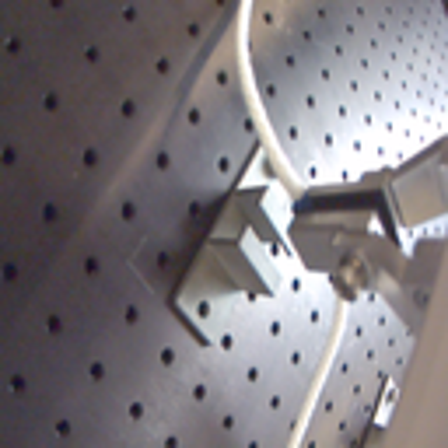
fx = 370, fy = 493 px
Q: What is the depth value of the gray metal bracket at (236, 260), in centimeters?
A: 16.9 centimeters.
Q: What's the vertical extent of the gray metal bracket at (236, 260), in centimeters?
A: 2.9 centimeters.
